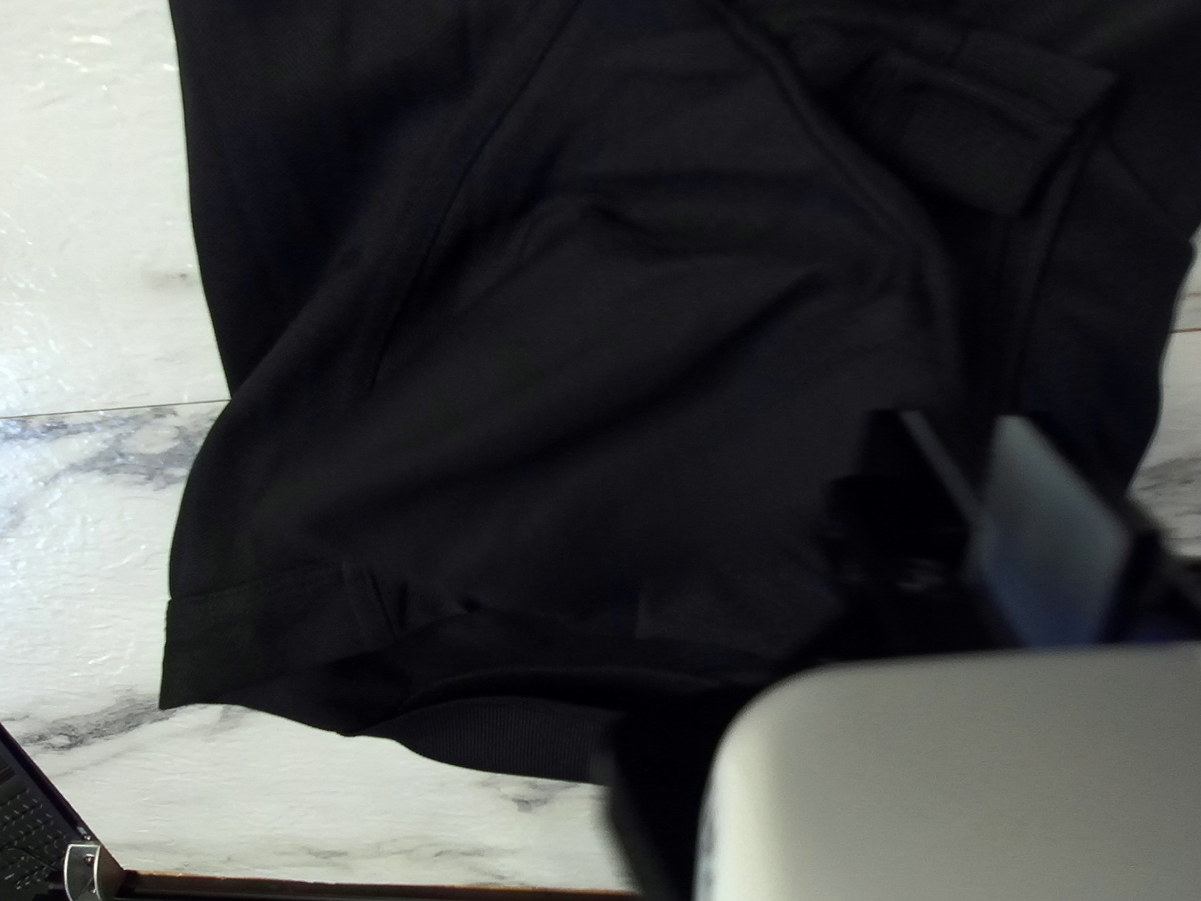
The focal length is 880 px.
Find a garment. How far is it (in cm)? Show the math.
Position in the image: (614, 236)
Edge pixels: (231, 389), (1156, 389)
Size in the image = 1156 − 231 = 925 px
Real size ≈ 24.3 cm
Depth = focal length × real size / size in the image = 880 × 24.3 / 925 = 23.1 cm
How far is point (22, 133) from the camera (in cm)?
22.8
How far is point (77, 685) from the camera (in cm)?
36.1
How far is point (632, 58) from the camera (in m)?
0.20
